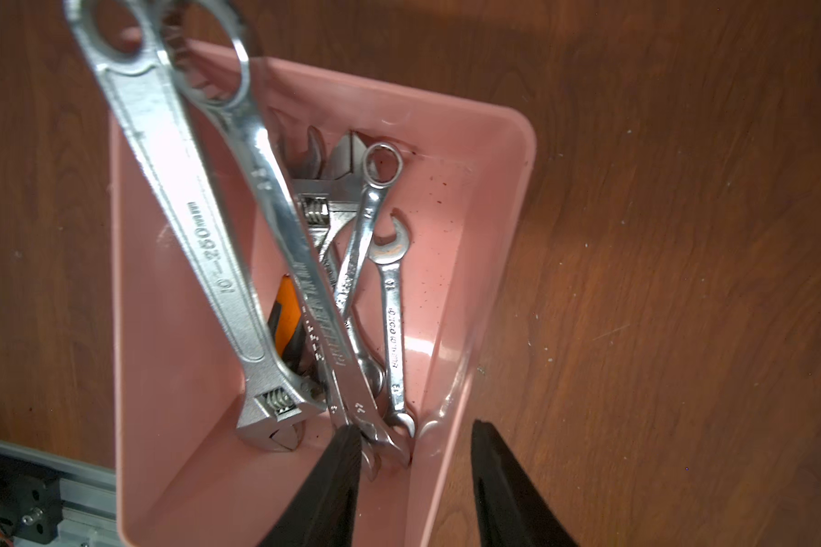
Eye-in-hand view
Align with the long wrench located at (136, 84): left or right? Left
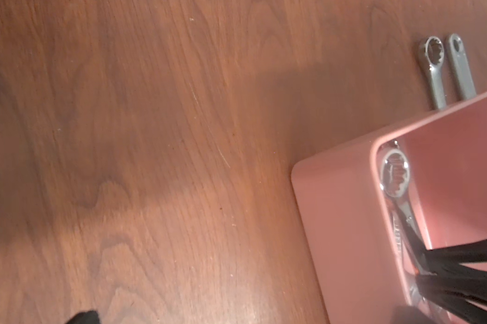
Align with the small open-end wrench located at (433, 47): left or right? Right
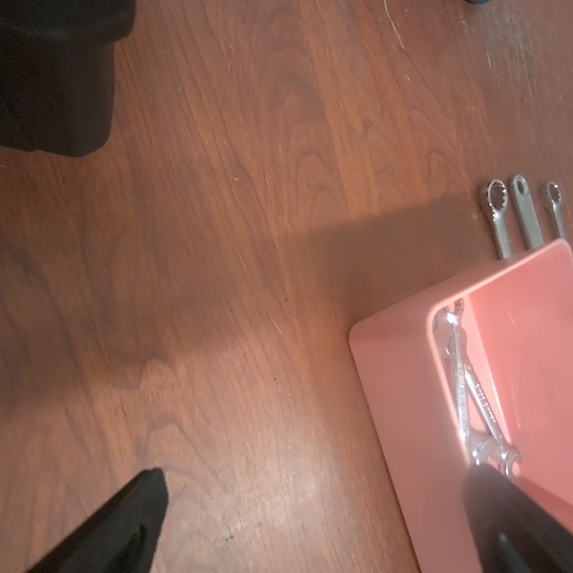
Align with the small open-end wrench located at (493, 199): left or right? Right
